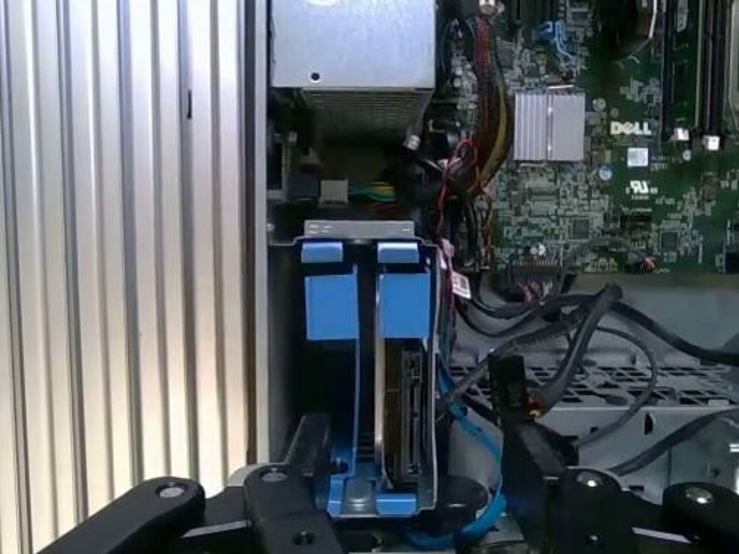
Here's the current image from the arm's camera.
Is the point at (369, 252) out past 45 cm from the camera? No
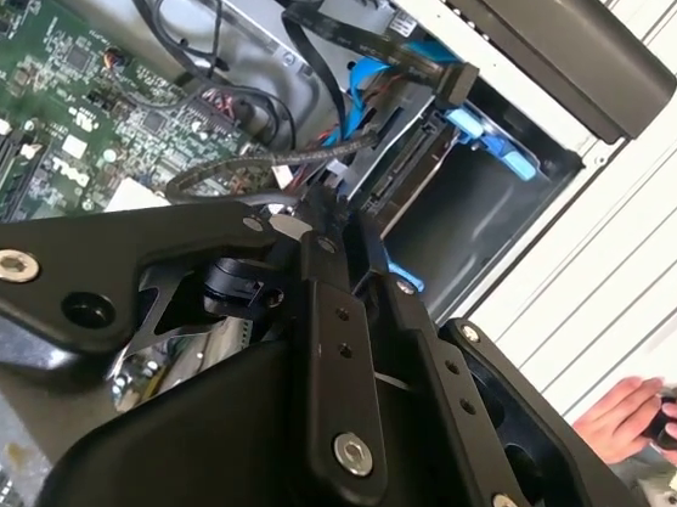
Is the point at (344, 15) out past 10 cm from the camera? Yes
